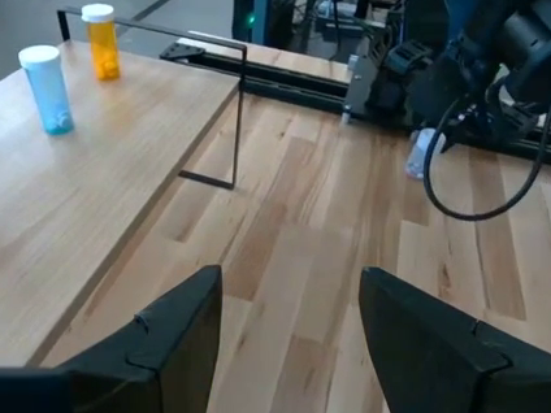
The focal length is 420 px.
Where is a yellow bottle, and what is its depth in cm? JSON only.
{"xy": [96, 13], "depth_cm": 35.4}
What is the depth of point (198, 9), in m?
3.071
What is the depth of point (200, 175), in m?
0.533
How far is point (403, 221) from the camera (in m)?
0.505
